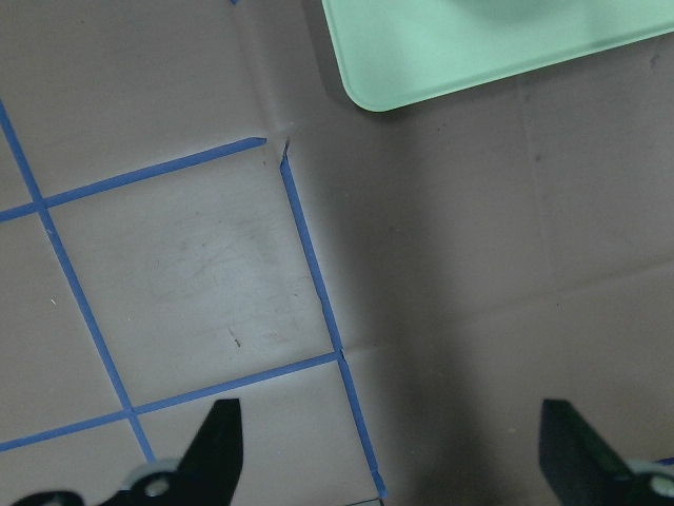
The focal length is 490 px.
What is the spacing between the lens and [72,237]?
0.493 m

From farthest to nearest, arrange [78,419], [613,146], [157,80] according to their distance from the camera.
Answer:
[78,419] > [613,146] > [157,80]

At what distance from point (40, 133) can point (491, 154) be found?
43.7 cm

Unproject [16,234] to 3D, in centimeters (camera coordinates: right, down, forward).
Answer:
(-33.0, -1.8, 49.0)

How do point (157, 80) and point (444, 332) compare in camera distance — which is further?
point (444, 332)

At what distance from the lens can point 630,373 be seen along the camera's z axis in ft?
1.833

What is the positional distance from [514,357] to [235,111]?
0.394 m

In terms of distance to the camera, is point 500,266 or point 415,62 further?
point 500,266

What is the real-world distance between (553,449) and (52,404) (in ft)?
1.867

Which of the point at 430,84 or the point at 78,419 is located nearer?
the point at 430,84

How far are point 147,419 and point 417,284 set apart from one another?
33.4cm

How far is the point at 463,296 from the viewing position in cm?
52.7

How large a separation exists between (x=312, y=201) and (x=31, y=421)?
1.303 feet

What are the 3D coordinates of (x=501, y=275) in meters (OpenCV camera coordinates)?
(0.165, 0.025, 0.523)

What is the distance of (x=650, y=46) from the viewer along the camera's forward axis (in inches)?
18.59

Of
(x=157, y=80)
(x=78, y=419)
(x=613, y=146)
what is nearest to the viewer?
(x=157, y=80)

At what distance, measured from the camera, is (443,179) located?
0.496 m

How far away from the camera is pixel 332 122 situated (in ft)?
1.567

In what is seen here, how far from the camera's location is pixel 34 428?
545 mm

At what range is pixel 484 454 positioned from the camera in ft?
1.891

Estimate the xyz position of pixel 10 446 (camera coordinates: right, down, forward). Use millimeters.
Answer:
(-377, 218, 549)

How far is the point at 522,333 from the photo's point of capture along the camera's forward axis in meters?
0.541

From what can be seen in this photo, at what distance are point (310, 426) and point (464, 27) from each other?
1.460 ft
